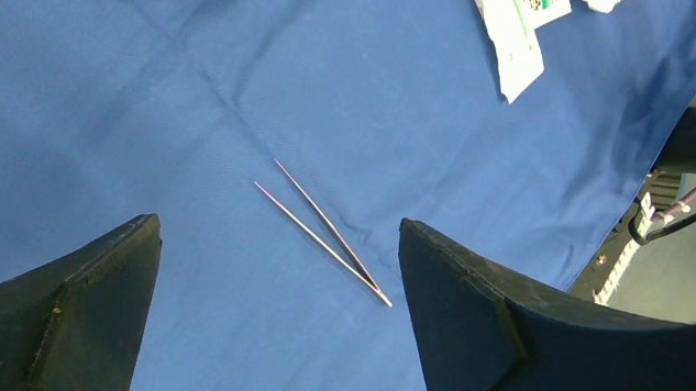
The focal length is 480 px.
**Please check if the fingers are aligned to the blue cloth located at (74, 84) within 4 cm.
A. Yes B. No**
B.

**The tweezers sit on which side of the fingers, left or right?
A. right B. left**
A.

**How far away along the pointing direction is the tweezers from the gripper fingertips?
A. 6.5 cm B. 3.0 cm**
A.

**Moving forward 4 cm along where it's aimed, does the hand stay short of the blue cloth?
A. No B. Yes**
B.

